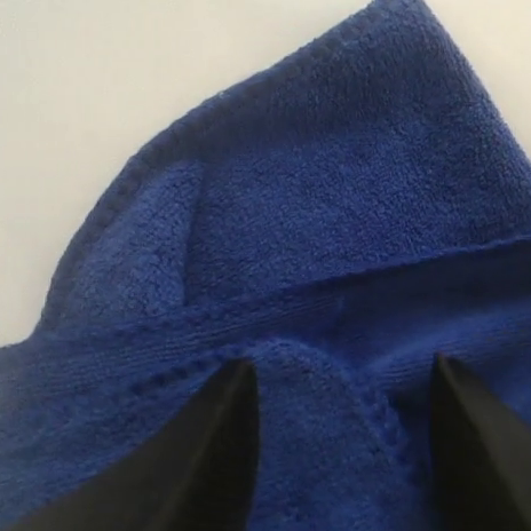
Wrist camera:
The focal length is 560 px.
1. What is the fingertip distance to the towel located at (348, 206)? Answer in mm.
~65 mm
